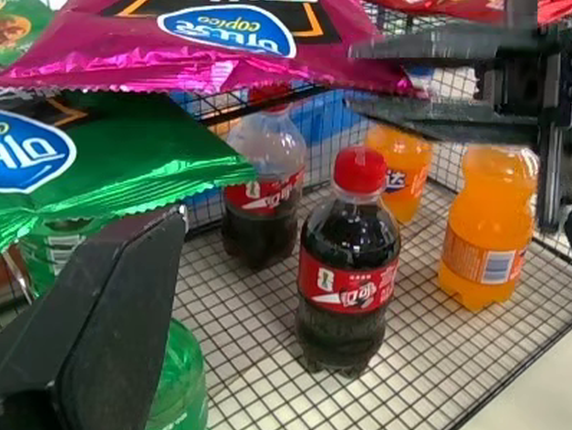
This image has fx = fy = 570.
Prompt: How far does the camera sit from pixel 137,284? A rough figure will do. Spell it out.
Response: eight centimetres

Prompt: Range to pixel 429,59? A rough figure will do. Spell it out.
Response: twenty centimetres

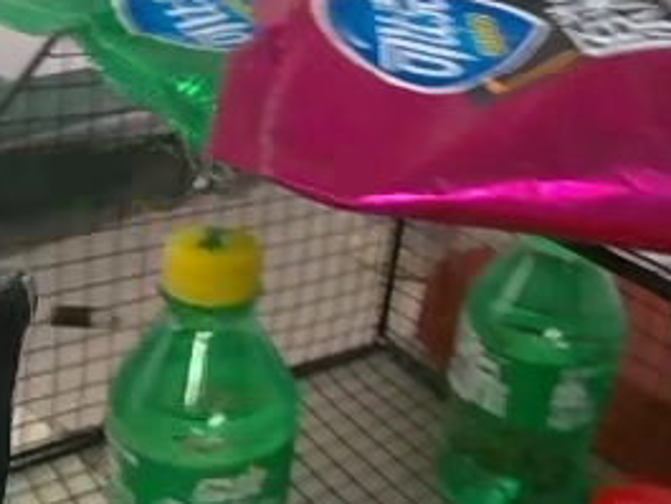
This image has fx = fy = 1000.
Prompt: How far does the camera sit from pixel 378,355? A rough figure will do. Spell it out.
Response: fifty-two centimetres

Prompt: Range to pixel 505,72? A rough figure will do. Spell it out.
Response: eighteen centimetres

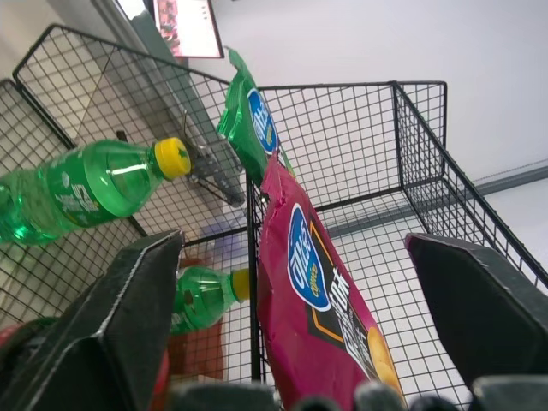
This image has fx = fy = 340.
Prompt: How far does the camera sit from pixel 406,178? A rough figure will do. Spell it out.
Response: thirty-eight centimetres

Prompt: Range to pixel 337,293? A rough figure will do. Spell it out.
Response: nineteen centimetres

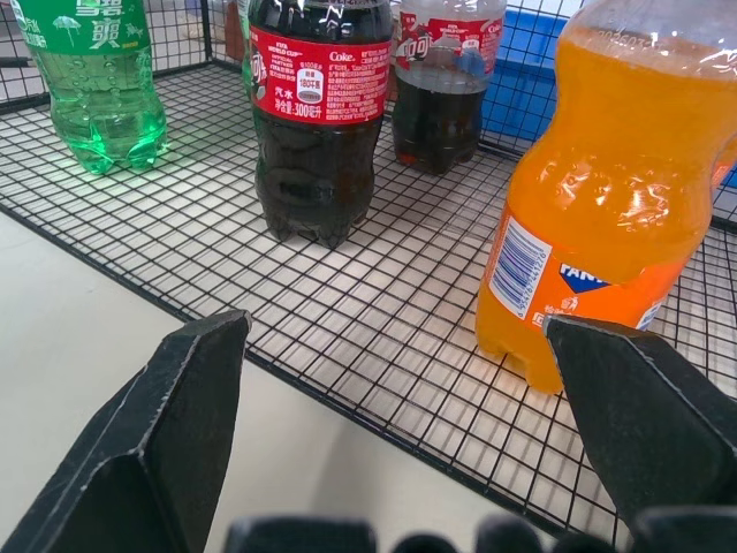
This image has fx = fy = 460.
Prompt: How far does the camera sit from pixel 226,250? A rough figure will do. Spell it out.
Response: twenty-four centimetres

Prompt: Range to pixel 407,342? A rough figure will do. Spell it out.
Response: twenty centimetres

